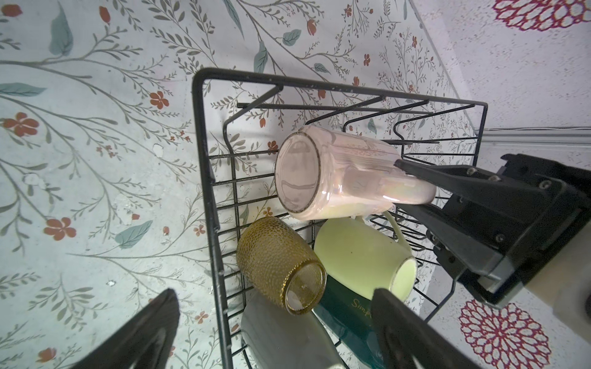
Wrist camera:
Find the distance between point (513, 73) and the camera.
Roughly 471 millimetres
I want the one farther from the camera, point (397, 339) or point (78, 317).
Point (78, 317)
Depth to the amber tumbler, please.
Roughly 186 millimetres
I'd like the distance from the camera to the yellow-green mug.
Roughly 242 millimetres
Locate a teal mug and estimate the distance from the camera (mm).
(345, 316), 277 millimetres
